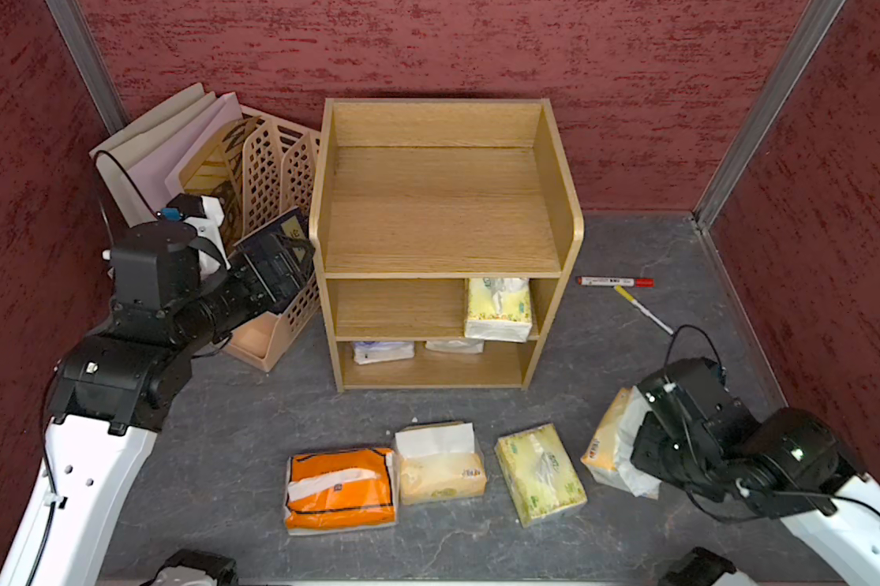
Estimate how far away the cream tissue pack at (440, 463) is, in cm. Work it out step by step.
Edges: (396, 467), (483, 459)
Physical span ≈ 12.8 cm
Span in pixels = √((483 - 396)² + (467 - 459)²) = 87 px
Focal length ≈ 570 px
Depth = focal length · physical span / span in pixels = 570 · 12.8 / 87 = 83.9 cm
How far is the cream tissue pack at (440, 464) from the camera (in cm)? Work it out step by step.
Edges: (436, 425), (444, 502)
Physical span ≈ 10.8 cm
Span in pixels = √((444 - 436)² + (502 - 425)²) = 77 px
Depth = focal length · physical span / span in pixels = 570 · 10.8 / 77 = 79.9 cm
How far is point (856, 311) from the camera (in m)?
0.857
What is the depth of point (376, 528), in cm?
82.1
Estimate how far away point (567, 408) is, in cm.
95.3
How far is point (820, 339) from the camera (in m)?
0.930
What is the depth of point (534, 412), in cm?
95.4
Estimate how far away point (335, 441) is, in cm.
91.4
